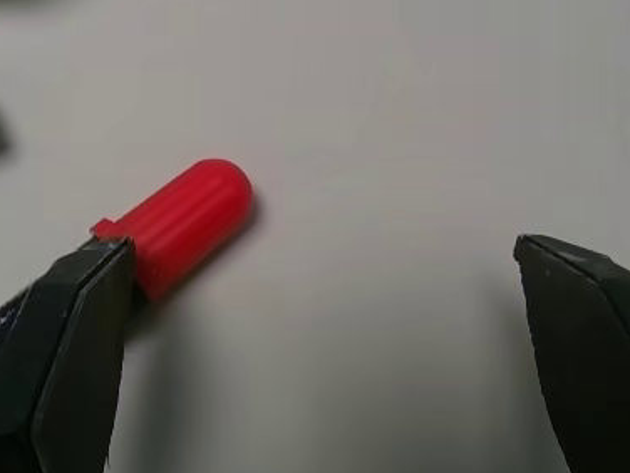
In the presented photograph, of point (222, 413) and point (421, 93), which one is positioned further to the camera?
point (421, 93)

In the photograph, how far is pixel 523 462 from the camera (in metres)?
0.144

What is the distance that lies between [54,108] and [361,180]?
0.232 ft

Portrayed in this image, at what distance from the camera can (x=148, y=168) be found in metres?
0.145

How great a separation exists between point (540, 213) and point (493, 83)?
35 millimetres

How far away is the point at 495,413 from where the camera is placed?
0.145m

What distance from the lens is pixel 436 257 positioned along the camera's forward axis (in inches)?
5.96

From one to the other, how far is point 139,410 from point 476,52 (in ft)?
0.386

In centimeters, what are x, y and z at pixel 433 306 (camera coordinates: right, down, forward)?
(2.6, 1.5, 14.9)

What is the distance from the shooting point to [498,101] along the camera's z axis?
0.167m

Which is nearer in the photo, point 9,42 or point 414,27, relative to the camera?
point 9,42

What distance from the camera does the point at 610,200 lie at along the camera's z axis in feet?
0.541

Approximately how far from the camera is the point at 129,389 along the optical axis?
0.133 m

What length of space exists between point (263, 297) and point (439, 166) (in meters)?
0.052

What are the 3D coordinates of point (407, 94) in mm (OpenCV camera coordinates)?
(22, -34, 162)

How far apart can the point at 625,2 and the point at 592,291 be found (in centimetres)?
12.3

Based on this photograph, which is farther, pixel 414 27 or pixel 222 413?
pixel 414 27

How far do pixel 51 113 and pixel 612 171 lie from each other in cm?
13.5

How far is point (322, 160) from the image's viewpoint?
0.153 meters

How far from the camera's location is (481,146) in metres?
0.162

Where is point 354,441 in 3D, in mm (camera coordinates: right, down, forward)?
(8, 42, 139)
